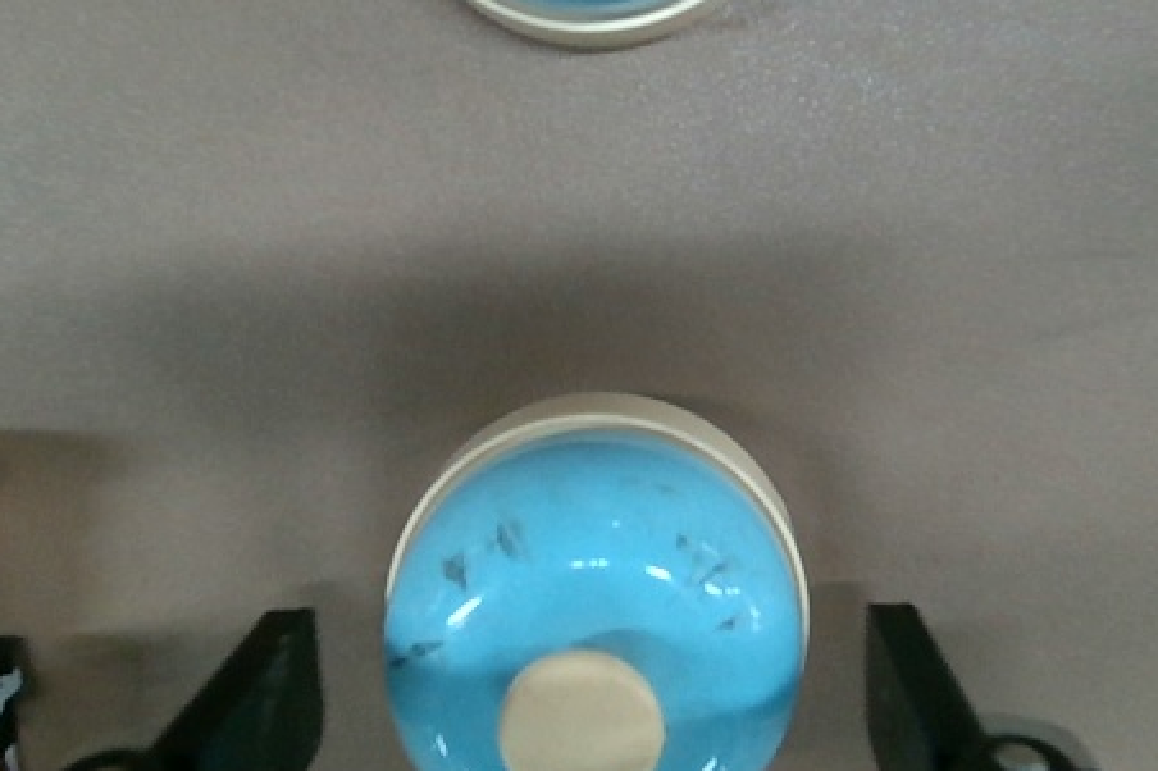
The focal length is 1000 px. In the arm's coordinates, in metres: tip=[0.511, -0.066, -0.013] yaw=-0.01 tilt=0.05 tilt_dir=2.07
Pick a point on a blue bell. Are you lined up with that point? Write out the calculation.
Blue bell: pixel (593, 662)
Spot straight below the gripper: (591, 631)
Offset right in the picture ≈ 0.004 m
Offset up in the picture ≈ 0.016 m, ignoring height (the point only appears below the landing spot because of the viewpoint)
Picture right, in the arm's axes = (cos(yaw), sin(yaw)) = (cos(-0.01), sin(-0.01)) = (1.000, -0.010)
Picture up, in the arm's axes = (-sin(yaw), cos(yaw)) = (0.010, 1.000)
Move = offset right × picture right + offset up × picture up = 0.004 × (1.000, -0.010) + 0.016 × (0.010, 1.000) = (0.004, 0.016) m
Target = tip + move = (0.511, -0.066) + (0.004, 0.016) = (0.515, -0.050) m
Distance to move = √(0.004² + 0.016²) = 0.016 m
Lined up (within 0.02 m)? 0.016 < 0.02, so yes
